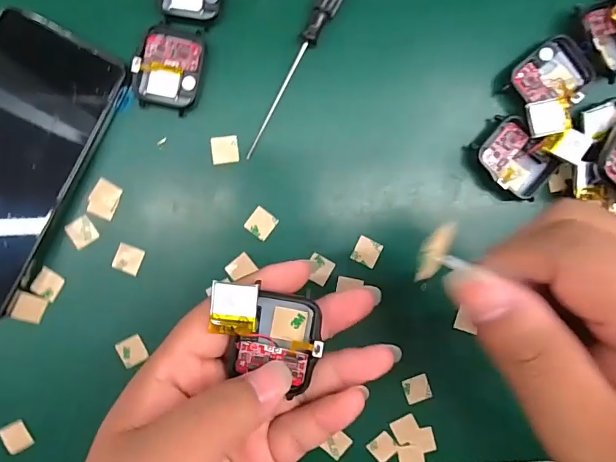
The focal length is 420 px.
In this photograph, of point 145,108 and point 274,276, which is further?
point 145,108

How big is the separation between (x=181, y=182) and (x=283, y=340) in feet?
0.373

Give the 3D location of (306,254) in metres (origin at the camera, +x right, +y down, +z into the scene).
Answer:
(-0.002, 0.013, 0.255)

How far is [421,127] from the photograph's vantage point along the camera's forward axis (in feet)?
0.887

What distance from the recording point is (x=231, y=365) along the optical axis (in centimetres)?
18.5

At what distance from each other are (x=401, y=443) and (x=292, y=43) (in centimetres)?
25.0

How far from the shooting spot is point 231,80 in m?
0.240

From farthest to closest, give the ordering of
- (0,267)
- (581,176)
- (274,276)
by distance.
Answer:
(581,176), (0,267), (274,276)

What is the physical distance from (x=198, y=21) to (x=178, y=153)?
3.02 inches

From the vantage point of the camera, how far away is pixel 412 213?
0.860 feet

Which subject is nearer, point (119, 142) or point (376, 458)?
point (119, 142)

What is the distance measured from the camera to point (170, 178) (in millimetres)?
241

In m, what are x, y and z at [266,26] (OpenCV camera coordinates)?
(-0.025, -0.121, 0.243)

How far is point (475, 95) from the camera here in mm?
274

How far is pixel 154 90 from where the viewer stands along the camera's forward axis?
23.1cm

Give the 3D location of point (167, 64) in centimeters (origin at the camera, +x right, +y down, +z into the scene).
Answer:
(-8.1, -9.5, 23.0)

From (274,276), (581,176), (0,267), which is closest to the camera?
(274,276)

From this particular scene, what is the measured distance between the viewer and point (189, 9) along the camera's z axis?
0.760 feet

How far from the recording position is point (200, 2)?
0.233 meters

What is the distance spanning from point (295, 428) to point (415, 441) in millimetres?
116

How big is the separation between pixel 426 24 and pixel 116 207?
227 mm

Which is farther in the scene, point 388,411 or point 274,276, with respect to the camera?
point 388,411

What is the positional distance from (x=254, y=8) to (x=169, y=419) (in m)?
0.220
